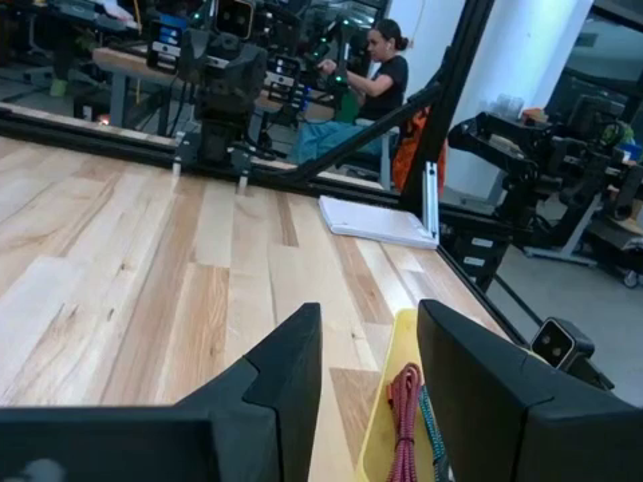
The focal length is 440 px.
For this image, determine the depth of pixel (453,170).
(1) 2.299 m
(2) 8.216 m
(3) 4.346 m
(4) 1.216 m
3
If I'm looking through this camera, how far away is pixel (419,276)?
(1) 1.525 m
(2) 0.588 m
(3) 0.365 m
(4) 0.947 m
2
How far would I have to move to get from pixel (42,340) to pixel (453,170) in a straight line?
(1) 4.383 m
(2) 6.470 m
1
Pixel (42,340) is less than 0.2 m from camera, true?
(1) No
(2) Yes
1
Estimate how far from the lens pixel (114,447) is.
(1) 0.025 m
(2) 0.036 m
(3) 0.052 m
2
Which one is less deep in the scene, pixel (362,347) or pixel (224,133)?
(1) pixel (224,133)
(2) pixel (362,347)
2
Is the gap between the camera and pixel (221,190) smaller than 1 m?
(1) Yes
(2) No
1
